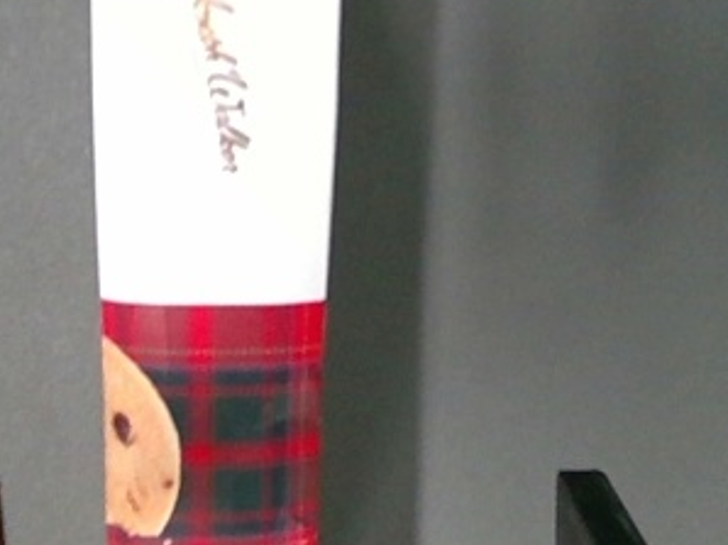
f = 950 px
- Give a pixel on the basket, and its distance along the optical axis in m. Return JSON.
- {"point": null, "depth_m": null}
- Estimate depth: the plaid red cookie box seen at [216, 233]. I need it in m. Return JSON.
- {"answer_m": 0.147}
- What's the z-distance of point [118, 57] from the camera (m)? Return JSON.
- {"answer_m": 0.142}
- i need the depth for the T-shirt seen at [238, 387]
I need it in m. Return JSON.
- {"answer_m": null}
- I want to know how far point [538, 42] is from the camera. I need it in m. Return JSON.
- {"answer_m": 0.229}
